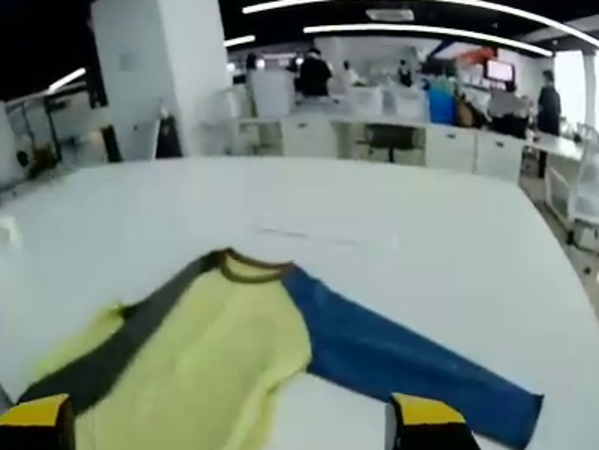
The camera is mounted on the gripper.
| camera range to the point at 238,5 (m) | 4.4 |
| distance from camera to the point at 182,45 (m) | 2.7 |
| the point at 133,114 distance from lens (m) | 2.9 |
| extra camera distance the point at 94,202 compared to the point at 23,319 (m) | 0.6 |
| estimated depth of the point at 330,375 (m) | 0.3 |
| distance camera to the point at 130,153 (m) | 3.2 |
